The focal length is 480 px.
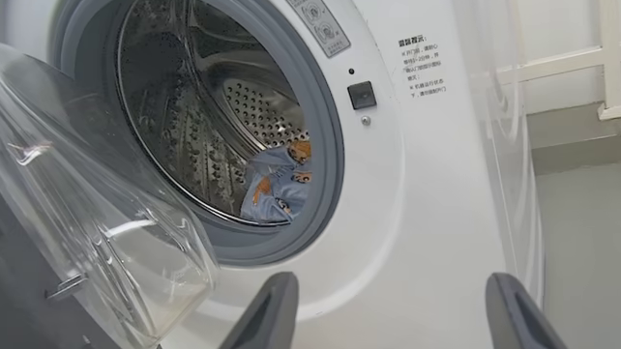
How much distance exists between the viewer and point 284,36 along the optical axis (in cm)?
39.1

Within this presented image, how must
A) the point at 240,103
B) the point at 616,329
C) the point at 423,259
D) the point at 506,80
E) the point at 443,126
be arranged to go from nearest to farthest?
the point at 443,126
the point at 423,259
the point at 506,80
the point at 616,329
the point at 240,103

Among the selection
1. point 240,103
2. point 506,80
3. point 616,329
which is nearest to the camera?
point 506,80

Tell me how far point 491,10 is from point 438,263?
256mm

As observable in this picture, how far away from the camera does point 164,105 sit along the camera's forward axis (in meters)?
0.72

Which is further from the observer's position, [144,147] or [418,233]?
[144,147]

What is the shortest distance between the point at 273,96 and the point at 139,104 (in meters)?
0.20

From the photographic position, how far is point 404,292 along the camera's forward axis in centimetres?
44.8

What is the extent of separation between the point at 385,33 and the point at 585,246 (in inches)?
25.65

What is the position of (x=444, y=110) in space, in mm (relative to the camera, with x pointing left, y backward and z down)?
(-101, -352, -48)

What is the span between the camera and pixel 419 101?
0.36 m

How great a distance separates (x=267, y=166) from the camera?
2.088 feet

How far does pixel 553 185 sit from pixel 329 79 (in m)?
0.82

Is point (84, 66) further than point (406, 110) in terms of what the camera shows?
Yes

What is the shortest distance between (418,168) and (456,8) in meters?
0.12

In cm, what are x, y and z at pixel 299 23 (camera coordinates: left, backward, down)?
(0.8, -38.5, -11.8)

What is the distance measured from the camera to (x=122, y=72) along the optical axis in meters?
0.56

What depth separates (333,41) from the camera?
0.38 meters

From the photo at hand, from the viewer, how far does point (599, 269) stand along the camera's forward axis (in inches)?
28.09

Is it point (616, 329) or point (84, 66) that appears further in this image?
point (616, 329)

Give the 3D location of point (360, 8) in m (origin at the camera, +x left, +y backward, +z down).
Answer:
(-0.036, -0.345, -0.118)

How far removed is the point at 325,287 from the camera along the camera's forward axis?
512 mm

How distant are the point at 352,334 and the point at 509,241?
205 millimetres
